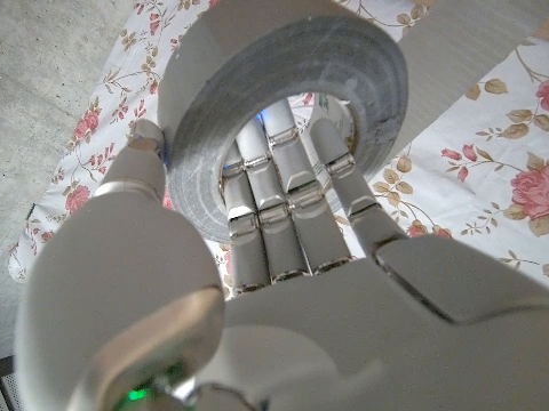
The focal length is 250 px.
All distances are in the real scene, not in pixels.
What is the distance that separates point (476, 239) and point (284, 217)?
1.173ft

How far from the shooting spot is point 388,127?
135 mm

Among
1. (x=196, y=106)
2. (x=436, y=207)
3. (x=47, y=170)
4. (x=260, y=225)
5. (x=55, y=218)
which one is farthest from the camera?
(x=47, y=170)

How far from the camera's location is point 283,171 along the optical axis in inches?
4.59

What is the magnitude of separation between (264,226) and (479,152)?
39.6cm

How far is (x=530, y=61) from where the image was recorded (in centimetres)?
40.1

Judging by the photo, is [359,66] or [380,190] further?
[380,190]

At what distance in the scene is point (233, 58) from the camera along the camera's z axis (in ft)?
0.28

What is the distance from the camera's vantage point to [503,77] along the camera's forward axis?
40.4 cm

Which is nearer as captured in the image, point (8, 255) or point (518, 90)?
point (518, 90)

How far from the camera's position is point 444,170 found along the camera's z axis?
39.6 cm

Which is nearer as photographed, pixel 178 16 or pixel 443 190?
pixel 443 190

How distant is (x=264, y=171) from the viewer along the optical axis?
4.75 inches

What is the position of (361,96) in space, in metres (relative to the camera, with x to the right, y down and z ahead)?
(0.035, -0.042, 0.116)

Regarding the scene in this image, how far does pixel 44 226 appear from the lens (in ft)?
1.92

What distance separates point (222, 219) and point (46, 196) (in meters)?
0.77

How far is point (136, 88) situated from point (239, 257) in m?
0.65

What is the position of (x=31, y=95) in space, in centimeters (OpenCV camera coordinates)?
(-66.5, -27.9, 60.0)

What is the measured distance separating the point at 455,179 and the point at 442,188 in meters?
0.02

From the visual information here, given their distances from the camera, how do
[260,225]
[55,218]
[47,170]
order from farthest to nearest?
1. [47,170]
2. [55,218]
3. [260,225]

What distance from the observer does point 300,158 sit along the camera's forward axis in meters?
0.12

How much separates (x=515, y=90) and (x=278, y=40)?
44.6cm

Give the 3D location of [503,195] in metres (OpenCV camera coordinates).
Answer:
(0.281, -0.010, 0.375)
